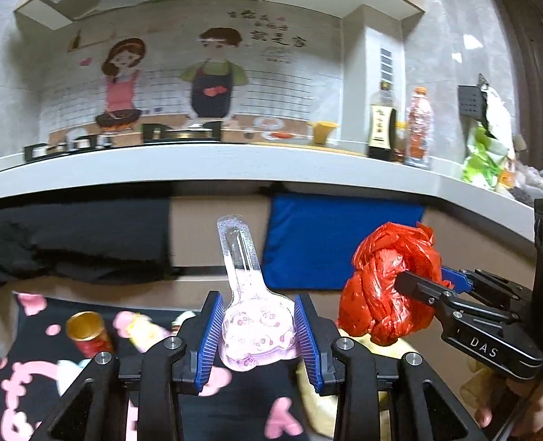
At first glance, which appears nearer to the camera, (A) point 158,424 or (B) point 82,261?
(A) point 158,424

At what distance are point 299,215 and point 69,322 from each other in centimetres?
44.5

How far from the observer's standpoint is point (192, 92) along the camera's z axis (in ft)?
2.579

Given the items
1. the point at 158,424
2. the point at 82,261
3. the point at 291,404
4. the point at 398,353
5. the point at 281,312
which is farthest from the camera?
the point at 398,353

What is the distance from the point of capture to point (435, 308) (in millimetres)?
127

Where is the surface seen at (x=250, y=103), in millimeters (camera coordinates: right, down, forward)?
(-78, -462, 852)

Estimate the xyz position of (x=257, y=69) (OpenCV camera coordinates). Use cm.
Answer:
(-4.6, -60.4, 81.2)

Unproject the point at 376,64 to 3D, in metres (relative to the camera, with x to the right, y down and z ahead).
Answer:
(0.414, -0.606, 0.709)

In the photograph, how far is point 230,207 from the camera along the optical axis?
387 millimetres

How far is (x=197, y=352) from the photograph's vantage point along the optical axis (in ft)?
0.237

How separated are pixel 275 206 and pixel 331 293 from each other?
9.66 inches

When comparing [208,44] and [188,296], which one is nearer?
[188,296]

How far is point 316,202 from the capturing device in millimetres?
413

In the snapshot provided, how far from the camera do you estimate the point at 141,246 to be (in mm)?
329

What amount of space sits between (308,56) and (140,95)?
27.71 inches

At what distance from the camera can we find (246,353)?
101 mm

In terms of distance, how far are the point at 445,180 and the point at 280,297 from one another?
19.98 inches

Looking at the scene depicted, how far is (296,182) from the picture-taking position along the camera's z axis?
0.411 metres

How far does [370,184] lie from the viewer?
15.91 inches

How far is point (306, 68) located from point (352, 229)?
2.517 feet

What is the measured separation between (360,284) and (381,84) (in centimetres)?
70.6

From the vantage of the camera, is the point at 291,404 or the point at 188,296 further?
the point at 188,296

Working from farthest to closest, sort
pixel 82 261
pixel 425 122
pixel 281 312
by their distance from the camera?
pixel 425 122 → pixel 82 261 → pixel 281 312
